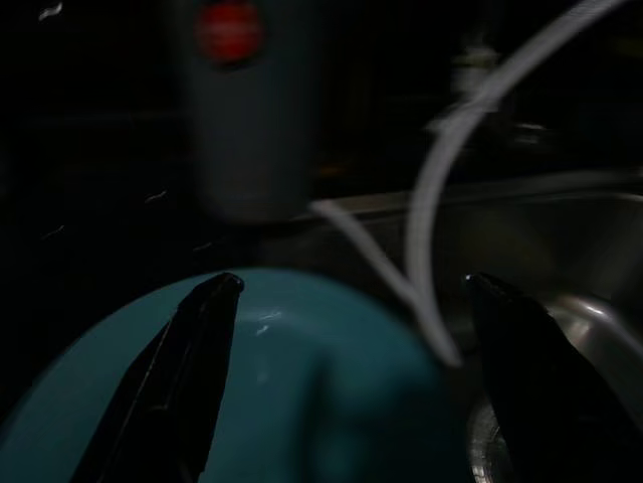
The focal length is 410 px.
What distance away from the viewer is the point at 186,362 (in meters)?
0.073

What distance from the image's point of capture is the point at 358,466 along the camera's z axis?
19.0cm

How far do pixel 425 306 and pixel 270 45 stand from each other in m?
0.227

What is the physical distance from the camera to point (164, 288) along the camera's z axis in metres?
0.255

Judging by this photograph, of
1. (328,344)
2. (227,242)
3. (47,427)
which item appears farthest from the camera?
(227,242)

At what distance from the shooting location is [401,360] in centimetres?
23.1

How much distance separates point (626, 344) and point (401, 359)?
0.441m

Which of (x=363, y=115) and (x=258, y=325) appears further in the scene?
(x=363, y=115)

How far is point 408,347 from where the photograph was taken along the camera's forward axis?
236mm

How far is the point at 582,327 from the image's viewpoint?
52.2cm

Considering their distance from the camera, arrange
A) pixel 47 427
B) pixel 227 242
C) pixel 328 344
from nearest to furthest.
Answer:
pixel 47 427, pixel 328 344, pixel 227 242

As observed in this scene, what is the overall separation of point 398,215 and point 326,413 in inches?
9.50

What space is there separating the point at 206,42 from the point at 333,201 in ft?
0.591

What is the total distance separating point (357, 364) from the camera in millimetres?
234

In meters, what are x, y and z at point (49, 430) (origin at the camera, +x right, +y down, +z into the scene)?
(-0.127, 0.089, 0.187)

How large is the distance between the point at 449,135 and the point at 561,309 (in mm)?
339

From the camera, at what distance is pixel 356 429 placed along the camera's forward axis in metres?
0.205

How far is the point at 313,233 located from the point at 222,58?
0.173 meters

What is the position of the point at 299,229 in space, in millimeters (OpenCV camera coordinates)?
(-23, -7, 383)

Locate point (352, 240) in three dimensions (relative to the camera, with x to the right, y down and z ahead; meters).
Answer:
(0.027, 0.004, 0.396)

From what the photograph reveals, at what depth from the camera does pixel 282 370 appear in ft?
0.767

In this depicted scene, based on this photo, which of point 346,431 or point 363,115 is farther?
point 363,115

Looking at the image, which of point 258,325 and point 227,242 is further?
point 227,242
